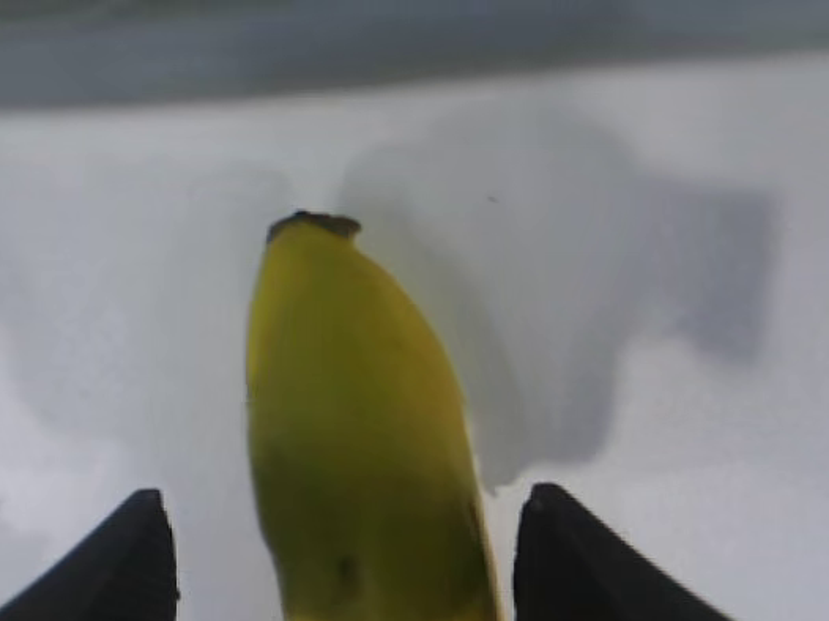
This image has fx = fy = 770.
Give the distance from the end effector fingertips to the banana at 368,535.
approx. 0.6 in
